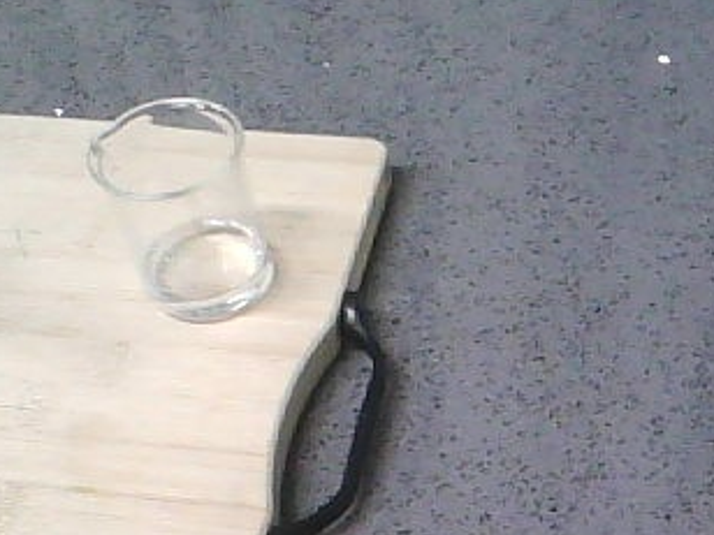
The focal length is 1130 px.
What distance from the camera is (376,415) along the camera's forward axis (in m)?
0.370

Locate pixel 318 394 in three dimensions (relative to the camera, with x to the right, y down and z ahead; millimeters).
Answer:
(-13, 44, 393)

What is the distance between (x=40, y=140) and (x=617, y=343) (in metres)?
0.250

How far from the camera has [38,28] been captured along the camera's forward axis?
578mm

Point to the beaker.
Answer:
(186, 214)

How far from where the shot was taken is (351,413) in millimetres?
384

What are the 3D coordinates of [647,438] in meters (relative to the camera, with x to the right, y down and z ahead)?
(0.095, 0.056, 0.360)

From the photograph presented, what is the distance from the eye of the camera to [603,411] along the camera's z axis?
14.61 inches

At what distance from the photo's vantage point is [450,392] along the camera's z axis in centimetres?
38.5

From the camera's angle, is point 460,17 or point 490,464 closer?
point 490,464

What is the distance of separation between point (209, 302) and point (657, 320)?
6.19 inches

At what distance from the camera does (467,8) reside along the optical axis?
1.814ft

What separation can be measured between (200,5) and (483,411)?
0.292m

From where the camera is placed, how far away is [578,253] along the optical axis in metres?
0.425

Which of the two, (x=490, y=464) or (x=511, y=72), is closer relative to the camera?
(x=490, y=464)

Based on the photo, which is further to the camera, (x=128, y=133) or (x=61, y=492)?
(x=128, y=133)

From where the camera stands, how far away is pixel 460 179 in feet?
1.523

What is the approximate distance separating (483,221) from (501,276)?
3.2 centimetres
